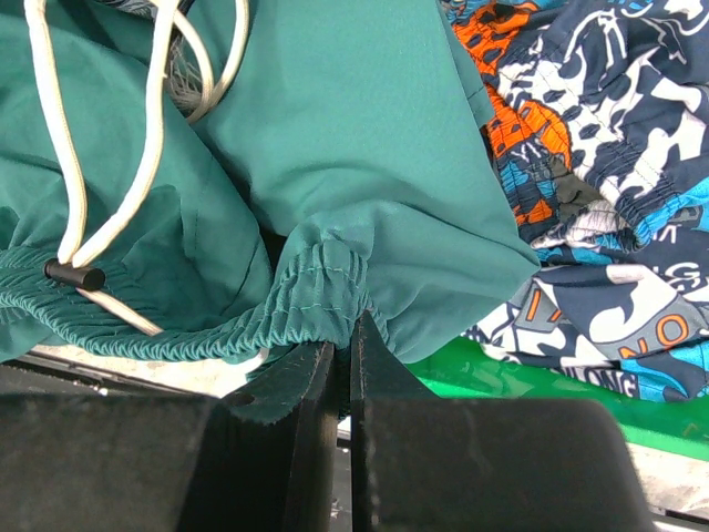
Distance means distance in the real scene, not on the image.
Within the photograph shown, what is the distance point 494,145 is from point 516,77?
0.035 m

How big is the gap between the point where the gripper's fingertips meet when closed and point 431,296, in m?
0.042

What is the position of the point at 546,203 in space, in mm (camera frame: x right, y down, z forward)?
(101, -33, 239)

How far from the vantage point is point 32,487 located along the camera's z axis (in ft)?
0.099

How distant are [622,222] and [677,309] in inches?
3.19

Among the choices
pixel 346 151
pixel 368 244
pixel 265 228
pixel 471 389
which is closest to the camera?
pixel 368 244

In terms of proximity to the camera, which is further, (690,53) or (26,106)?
(26,106)

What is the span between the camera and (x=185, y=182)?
0.186m

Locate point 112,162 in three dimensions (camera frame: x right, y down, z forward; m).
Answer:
(-0.115, -0.046, 0.197)

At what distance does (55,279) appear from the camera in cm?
16.8

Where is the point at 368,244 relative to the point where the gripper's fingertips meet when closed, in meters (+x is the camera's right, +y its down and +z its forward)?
(0.007, -0.025, 0.004)

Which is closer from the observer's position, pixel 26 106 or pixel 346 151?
pixel 346 151

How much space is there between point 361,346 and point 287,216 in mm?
98

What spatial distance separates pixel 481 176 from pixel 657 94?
9.4 cm

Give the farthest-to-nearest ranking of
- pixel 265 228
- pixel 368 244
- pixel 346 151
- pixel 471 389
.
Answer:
1. pixel 471 389
2. pixel 265 228
3. pixel 346 151
4. pixel 368 244

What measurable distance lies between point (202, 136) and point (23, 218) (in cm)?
9.3

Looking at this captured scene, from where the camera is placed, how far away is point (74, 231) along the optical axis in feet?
0.548

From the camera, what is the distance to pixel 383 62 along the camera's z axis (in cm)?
16.6

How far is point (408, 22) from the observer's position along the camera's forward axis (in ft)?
0.526

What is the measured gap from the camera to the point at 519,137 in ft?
0.748

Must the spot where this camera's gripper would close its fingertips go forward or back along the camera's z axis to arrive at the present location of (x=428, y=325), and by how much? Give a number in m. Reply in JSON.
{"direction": "forward", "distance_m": 0.029}

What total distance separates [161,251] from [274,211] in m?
0.054

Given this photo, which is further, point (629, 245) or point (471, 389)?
point (471, 389)

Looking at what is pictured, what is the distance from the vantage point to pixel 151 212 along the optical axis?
0.194m

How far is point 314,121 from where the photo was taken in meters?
0.176

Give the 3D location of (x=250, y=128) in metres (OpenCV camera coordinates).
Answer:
(-0.049, -0.059, 0.188)

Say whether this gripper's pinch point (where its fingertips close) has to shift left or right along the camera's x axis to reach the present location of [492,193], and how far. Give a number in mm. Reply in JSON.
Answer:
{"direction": "right", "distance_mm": 57}
